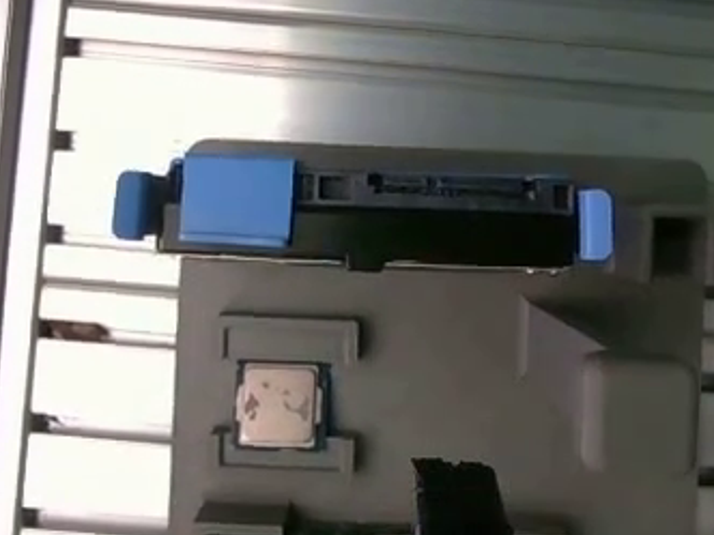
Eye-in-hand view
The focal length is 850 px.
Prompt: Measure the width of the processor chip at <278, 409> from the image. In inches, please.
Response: Best guess: 1.3in.

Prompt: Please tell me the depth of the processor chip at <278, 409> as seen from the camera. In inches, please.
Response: 13.4in or so.

